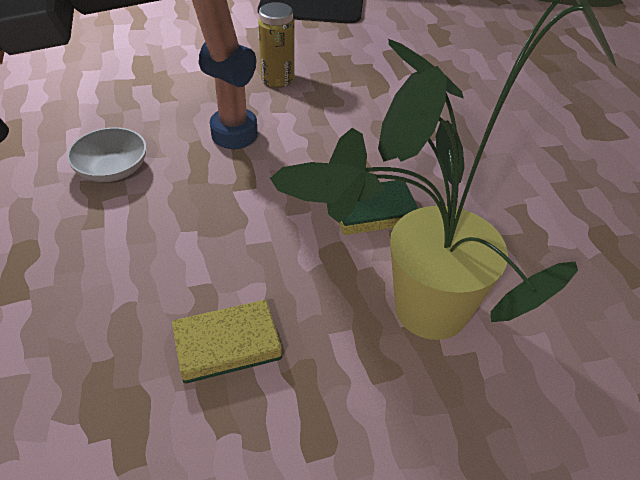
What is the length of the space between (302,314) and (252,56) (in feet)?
1.284

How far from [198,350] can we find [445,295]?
280 mm

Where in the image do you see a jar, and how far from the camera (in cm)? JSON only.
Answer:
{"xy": [276, 44], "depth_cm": 101.4}

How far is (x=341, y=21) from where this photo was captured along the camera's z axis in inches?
49.16

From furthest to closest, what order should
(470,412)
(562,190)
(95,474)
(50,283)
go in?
(562,190), (50,283), (470,412), (95,474)

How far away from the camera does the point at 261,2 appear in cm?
128.5

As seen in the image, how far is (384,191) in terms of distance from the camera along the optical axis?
864 mm

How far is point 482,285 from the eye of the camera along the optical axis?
63.1 centimetres

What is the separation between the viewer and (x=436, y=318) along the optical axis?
0.677 meters

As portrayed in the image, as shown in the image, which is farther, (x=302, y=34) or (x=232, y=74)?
(x=302, y=34)

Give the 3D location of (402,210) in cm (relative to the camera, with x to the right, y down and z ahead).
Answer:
(11.5, -4.1, 83.8)

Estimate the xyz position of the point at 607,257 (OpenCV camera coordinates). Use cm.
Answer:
(39.3, 2.4, 82.2)

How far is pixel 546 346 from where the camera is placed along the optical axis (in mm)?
721

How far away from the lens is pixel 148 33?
1.202m

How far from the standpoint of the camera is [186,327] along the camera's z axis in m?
0.696

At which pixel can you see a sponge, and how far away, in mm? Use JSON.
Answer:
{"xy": [226, 341], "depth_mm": 684}

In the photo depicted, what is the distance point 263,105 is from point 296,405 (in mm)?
571

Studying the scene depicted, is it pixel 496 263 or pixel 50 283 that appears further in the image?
pixel 50 283

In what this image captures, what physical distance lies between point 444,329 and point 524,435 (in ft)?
0.460
